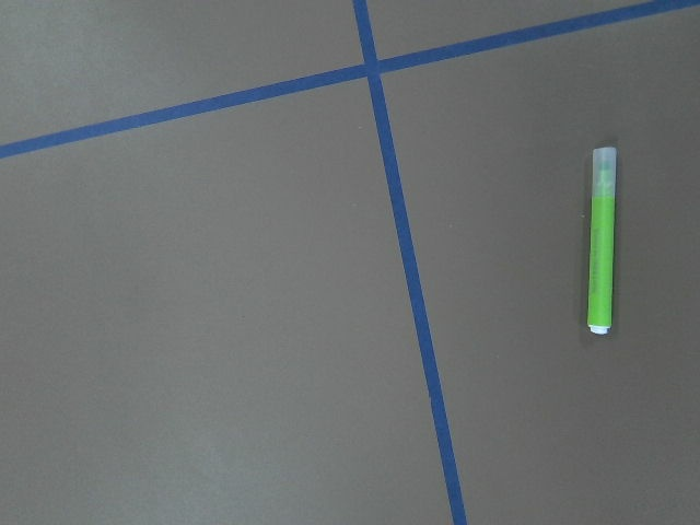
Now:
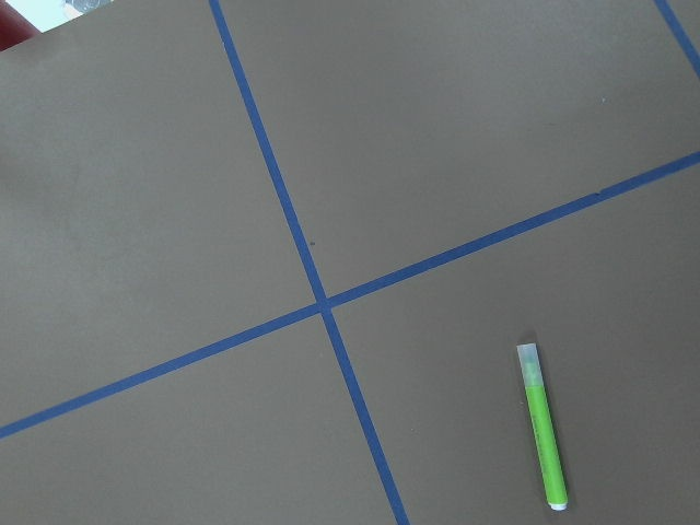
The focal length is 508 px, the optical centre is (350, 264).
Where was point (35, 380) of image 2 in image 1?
[15, 104]
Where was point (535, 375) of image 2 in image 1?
[608, 184]
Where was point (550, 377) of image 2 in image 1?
[622, 193]
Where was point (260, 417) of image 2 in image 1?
[278, 186]
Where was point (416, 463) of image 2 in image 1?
[448, 262]
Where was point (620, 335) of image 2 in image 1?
out of view
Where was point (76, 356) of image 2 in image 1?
[65, 83]
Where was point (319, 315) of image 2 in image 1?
[366, 79]
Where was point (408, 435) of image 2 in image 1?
[445, 232]
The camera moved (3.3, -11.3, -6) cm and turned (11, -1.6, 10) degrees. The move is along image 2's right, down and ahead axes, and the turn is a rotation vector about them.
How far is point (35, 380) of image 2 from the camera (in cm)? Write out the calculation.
In image 1: (15, 104)
Lens distortion: small
Without the rotation = (15, 104) rotated by (-11, 1.6, -10) degrees = (31, 263)
Disparity in y = 263 − 380 = -117 px
Pixels from centre = 263 − 264 = -1 px
Depth = (focal length × move down − pixels from centre × move ahead) / disparity = (508 × (-11.3) − (-1) × (-6)) / (-117) = (-5740.4 − 6) / (-117) = -5746.4 / (-117) = 49.1 cm
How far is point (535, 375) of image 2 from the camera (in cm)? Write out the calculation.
In image 1: (608, 184)
Lens distortion: small
Without the rotation = (608, 184) rotated by (-11, 1.6, -10) degrees = (611, 237)
Disparity in y = 237 − 375 = -138 px
Pixels from centre = 237 − 264 = -27 px
Depth = (focal length × move down − pixels from centre × move ahead) / disparity = (508 × (-11.3) − (-27) × (-6)) / (-138) = (-5740.4 − 162) / (-138) = -5902.4 / (-138) = 42.8 cm
